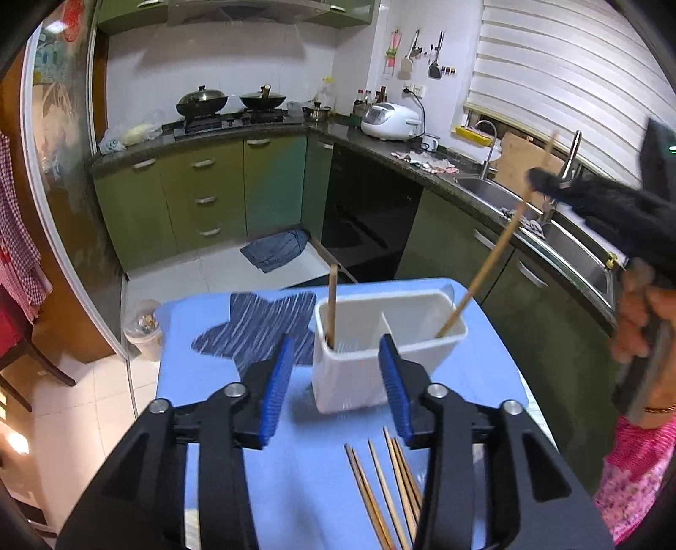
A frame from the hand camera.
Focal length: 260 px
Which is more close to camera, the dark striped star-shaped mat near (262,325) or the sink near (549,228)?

The dark striped star-shaped mat.

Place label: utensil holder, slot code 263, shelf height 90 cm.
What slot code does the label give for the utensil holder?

The slot code on the label is 263.

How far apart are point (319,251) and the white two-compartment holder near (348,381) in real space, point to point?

Approximately 1.540 metres.

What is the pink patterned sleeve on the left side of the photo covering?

The pink sleeve is on the right, covering an arm.

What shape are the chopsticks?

They are long, thin and straight, like slender rods.

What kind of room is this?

A kitchen.

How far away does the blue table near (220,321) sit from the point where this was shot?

Approximately 0.388 metres.

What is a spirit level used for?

A spirit level is used to check whether a surface is perfectly horizontal or vertical.

